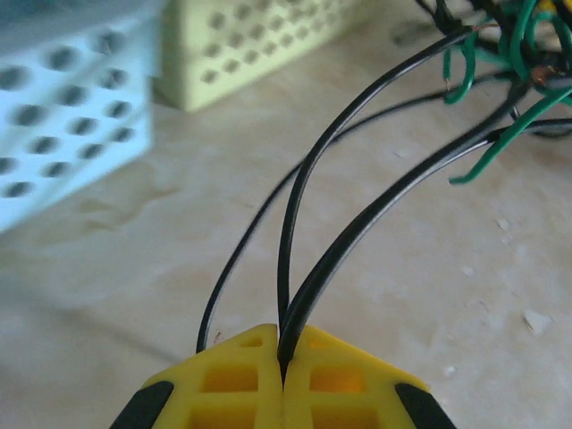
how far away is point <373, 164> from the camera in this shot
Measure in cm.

20.7 centimeters

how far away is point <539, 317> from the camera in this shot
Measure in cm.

18.2 centimeters

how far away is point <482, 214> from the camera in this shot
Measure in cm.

20.8 centimeters

